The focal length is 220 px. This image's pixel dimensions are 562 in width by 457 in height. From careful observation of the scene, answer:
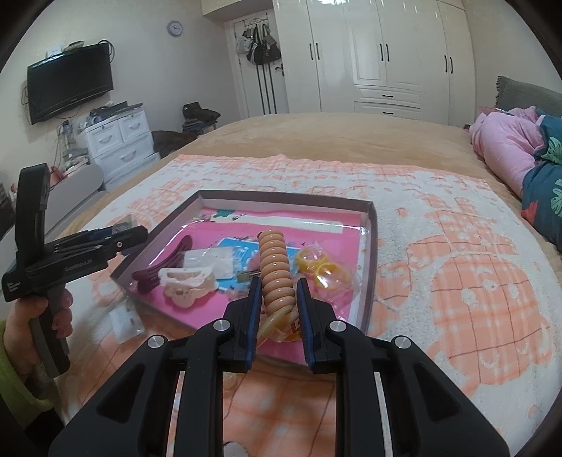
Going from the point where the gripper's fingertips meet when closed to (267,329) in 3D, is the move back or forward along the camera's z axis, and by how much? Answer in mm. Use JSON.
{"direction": "back", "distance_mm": 21}

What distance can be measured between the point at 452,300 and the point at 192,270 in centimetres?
29.7

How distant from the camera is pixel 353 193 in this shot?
359 millimetres

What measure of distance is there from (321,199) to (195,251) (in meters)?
0.187

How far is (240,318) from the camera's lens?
85 mm

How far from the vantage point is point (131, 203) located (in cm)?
46.9

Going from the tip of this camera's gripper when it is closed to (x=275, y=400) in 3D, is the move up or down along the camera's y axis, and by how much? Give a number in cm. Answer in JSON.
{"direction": "down", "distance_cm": 10.2}

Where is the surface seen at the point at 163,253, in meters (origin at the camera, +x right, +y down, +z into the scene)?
(-0.180, 0.036, 0.303)

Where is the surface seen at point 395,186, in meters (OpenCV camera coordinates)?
(0.231, -0.087, 0.377)

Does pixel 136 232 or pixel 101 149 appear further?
pixel 101 149

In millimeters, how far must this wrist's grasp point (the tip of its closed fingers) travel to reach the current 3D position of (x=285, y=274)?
10

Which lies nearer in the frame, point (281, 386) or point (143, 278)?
point (281, 386)

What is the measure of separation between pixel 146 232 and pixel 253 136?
0.801 metres

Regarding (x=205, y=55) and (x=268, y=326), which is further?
(x=205, y=55)

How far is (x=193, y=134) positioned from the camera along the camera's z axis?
172.0cm

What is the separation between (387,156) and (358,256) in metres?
0.426

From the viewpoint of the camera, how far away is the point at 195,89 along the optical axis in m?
2.103

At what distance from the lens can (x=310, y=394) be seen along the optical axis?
0.137m

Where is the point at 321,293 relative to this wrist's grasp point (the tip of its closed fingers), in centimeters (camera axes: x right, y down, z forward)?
(4.1, 2.4, 7.2)

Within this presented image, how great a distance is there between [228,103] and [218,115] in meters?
0.888

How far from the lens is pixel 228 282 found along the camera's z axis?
24.3 cm

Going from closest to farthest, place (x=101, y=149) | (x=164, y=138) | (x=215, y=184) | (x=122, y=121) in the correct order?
(x=215, y=184) → (x=101, y=149) → (x=122, y=121) → (x=164, y=138)

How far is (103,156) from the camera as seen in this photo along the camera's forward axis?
40.81 inches

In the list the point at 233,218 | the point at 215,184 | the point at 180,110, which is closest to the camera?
the point at 233,218

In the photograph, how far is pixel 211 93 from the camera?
2.378 m

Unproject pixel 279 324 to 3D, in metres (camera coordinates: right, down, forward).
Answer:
(0.000, 0.051, 0.109)

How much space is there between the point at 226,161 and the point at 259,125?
2.200ft
